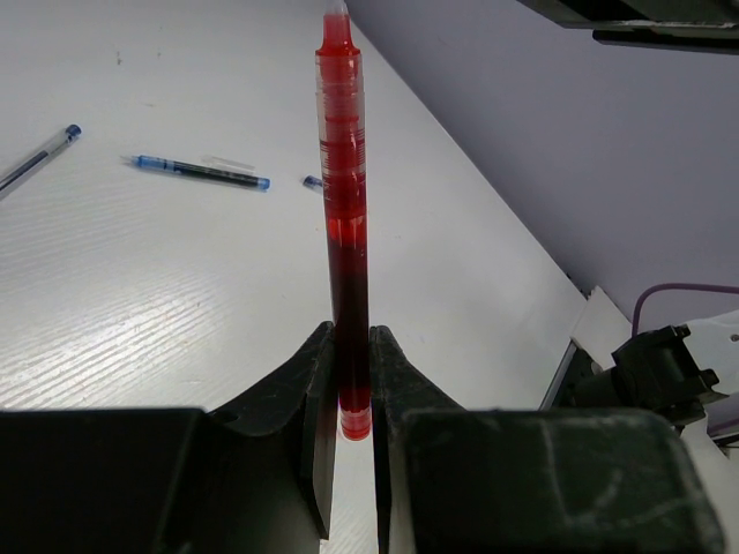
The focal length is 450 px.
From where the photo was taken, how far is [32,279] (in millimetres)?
262

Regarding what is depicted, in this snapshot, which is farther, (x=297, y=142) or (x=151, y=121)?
(x=297, y=142)

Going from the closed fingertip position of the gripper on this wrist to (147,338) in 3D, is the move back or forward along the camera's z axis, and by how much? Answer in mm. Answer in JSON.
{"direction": "forward", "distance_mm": 134}

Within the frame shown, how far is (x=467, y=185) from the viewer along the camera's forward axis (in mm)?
674

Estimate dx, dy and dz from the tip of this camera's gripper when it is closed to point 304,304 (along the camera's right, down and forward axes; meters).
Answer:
(-0.051, 0.001, 0.223)

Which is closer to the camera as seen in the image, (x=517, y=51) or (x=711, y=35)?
(x=711, y=35)

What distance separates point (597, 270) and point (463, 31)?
17.42 inches

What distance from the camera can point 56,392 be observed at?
0.240 meters

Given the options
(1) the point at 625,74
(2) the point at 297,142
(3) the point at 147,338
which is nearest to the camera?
(3) the point at 147,338

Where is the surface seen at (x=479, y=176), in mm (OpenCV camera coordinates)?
(170, -171, 717)

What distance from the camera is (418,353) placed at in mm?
419

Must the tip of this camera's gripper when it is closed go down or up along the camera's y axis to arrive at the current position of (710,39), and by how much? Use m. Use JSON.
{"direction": "up", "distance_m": 0.063}

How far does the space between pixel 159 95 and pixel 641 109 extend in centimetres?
61.4

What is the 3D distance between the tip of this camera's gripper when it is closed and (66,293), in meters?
0.215

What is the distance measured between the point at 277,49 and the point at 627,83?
18.83 inches

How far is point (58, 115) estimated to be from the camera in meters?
0.330

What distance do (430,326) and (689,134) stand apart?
0.471 meters

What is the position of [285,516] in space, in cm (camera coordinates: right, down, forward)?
(-1.3, 3.5, 6.7)

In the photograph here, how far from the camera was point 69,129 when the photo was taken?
323mm

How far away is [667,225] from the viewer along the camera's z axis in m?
0.659

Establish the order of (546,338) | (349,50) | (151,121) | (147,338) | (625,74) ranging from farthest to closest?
1. (625,74)
2. (546,338)
3. (151,121)
4. (147,338)
5. (349,50)

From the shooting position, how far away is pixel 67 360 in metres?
0.252

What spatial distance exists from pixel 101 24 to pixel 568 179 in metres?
0.638

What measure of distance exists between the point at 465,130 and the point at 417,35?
0.590 feet

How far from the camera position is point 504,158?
754 millimetres

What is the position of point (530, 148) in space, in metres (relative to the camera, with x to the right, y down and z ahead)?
(0.254, -0.218, 0.725)

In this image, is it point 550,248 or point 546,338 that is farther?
point 550,248
